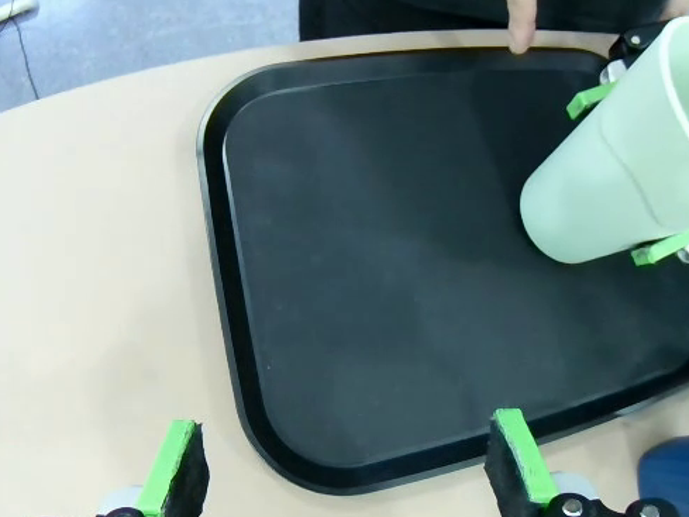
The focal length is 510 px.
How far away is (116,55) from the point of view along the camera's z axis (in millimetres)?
1314

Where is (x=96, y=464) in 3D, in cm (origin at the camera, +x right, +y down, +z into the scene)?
(-14.4, 11.7, 25.4)

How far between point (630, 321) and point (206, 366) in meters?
0.274

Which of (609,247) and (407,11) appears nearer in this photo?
(609,247)

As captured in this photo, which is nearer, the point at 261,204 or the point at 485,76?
the point at 261,204

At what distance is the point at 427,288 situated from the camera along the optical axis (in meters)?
0.298

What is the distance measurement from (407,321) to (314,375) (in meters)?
0.062

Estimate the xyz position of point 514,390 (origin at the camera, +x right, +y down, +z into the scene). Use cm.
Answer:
(10.2, 7.8, 28.7)

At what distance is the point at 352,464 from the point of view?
267 millimetres

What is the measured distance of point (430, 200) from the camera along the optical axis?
0.314 metres

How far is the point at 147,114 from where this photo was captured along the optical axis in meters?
0.315

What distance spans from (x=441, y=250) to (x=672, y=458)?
0.656 ft

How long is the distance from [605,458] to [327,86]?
307 millimetres

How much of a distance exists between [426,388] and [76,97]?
0.303 meters

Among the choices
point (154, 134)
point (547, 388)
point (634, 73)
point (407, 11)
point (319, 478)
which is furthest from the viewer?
point (407, 11)

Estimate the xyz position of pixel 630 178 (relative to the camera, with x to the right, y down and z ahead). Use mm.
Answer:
(123, -36, 195)

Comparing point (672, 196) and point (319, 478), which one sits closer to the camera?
point (672, 196)

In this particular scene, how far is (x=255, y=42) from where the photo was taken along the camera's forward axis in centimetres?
134.8

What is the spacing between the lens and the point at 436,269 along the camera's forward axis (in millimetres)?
302

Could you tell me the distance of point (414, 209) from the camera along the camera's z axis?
0.311 meters

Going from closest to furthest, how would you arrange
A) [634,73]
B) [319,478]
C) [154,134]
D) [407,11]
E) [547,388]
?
[634,73] < [319,478] < [547,388] < [154,134] < [407,11]

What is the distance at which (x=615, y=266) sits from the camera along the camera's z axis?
12.44 inches

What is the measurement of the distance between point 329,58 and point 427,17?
154 millimetres
